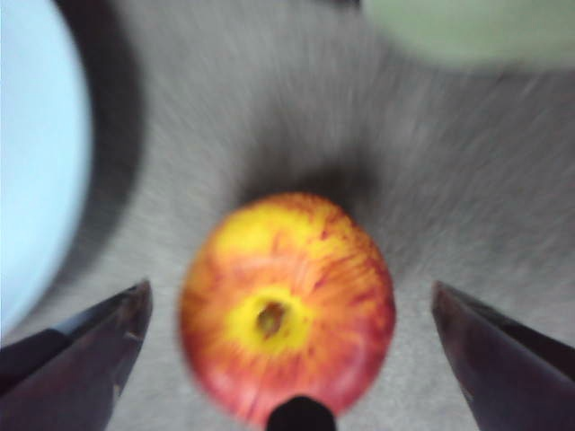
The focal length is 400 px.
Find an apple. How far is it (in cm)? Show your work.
Pixel: (288, 309)
Endpoints: (179, 325), (391, 290)
Apparent size = √((391 − 179)² + (325 − 290)²) = 215 px
Real size ≈ 6.4 cm
Distance = focal length × real size / apparent size = 400 × 6.4 / 215 = 11.9 cm
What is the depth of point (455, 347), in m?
0.119
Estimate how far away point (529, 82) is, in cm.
17.0
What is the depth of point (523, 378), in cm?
9.1
